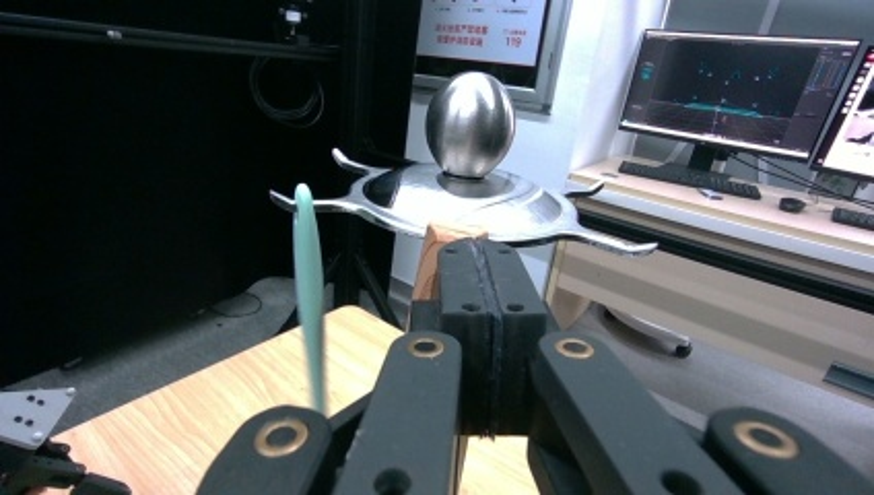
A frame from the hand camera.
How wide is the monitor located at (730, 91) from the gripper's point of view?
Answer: 35 centimetres
